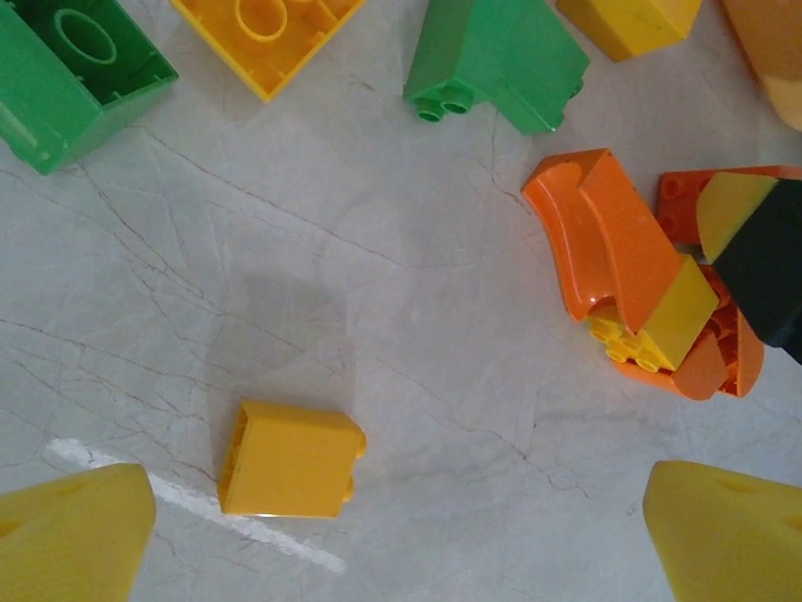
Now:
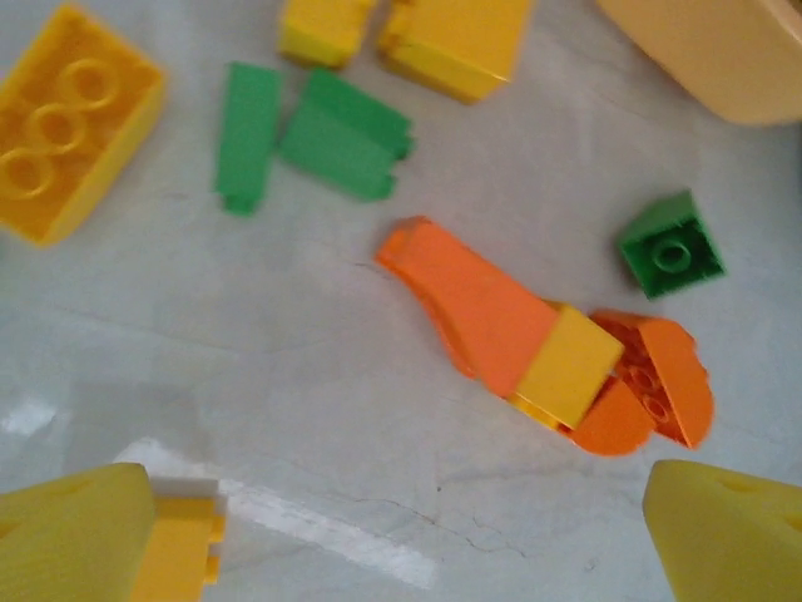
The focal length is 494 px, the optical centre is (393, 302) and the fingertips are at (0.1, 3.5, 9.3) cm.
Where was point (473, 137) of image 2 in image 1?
[611, 93]
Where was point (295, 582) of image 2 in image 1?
[404, 508]
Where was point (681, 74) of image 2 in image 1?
[768, 78]
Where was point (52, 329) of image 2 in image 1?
[219, 204]
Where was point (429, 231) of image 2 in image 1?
[608, 164]
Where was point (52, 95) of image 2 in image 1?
out of view
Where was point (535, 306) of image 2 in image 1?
[669, 252]
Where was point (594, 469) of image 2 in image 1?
[648, 420]
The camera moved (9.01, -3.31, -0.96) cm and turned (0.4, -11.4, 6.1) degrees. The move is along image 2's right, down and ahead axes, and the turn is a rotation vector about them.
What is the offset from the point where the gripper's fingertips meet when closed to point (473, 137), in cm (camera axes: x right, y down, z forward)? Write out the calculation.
In image 1: (611, 93)
Lens distortion: small
Corrected for the turn = (611, 93) rotated by (-0.4, 11.4, -6.1) degrees = (713, 44)
Disparity in x = 713 − 473 = 240 px
Pixels from centre = 713 − 393 = 320 px
Depth = (focal length × move right − pixels from centre × move ahead) ÷ disparity = (494 × 9.01 − 320 × (-0.96)) ÷ 240 = (4450.94 − (-307.2)) ÷ 240 = 4758.14 ÷ 240 = 19.8 cm
Right of the camera = (x − centre x) × depth ÷ focal length = (473 − 393) × 19.8 ÷ 494 = 3.2 cm
Down from the camera = (y − centre y) × depth ÷ focal length = (137 − 302) × 19.8 ÷ 494 = -6.6 cm
Offset = (right, down, depth) − fingertips = (3.2, -6.6, 19.8) − (0.1, 3.5, 9.3) = (3.1, -10.1, 10.5) cm
Between the fingers? no
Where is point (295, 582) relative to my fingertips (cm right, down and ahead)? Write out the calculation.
In image 1: (404, 508)
Lens distortion: small
Corrected for the turn = (404, 508) rotated by (-0.4, 11.4, -6.1) degrees = (527, 510)
Disparity in x = 527 − 295 = 232 px
Pixels from centre = 527 − 393 = 134 px
Depth = (focal length × move right − pixels from centre × move ahead) ÷ disparity = (494 × 9.01 − 134 × (-0.96)) ÷ 232 = (4450.94 − (-128.64)) ÷ 232 = 4579.58 ÷ 232 = 19.7 cm
Right of the camera ≈ -4.0 cm
Down from the camera ≈ 11.3 cm
Offset = (right, down, depth) − fingertips = (-4.0, 11.3, 19.7) − (0.1, 3.5, 9.3) = (-4.1, 7.8, 10.4) cm
Between the fingers? no
